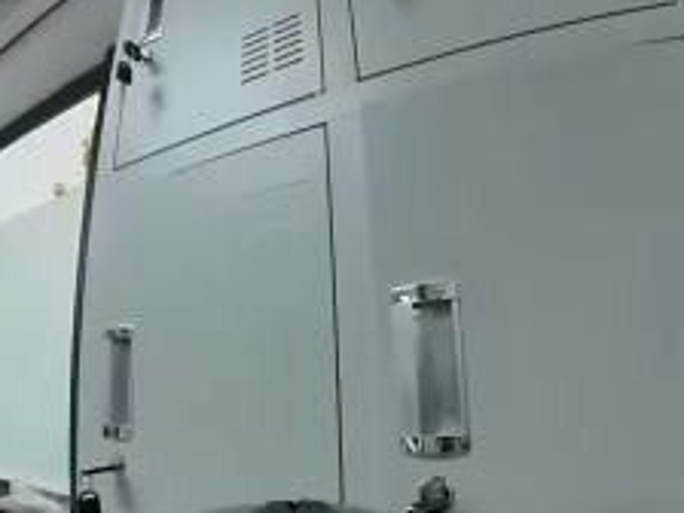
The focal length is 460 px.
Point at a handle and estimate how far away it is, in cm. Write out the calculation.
Pixel: (435, 371)
Opposite edges: (422, 281), (435, 457)
Size in pixels = √((435 - 422)² + (457 - 281)²) = 176 px
Real size ≈ 11.3 cm
Distance from the camera = focal length × real size / size in pixels = 460 × 11.3 / 176 = 29.5 cm
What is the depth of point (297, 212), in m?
0.358
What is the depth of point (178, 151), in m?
0.440
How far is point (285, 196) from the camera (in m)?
0.366
